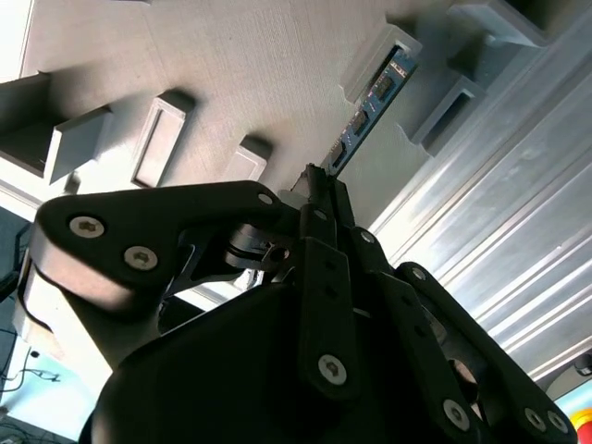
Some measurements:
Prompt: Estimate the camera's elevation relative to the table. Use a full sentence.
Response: The lens's height over the table is 192 millimeters.

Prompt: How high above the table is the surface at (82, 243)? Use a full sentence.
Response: Measured up from the table, the surface at (82, 243) is at 135 millimeters.

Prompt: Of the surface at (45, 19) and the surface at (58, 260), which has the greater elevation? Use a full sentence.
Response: The one that's higher is the surface at (58, 260).

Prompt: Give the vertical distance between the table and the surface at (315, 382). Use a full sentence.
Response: Relative to the table, the height of the surface at (315, 382) is 152 millimeters.

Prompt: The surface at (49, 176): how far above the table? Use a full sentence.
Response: The surface at (49, 176) is 36 millimeters above the table.

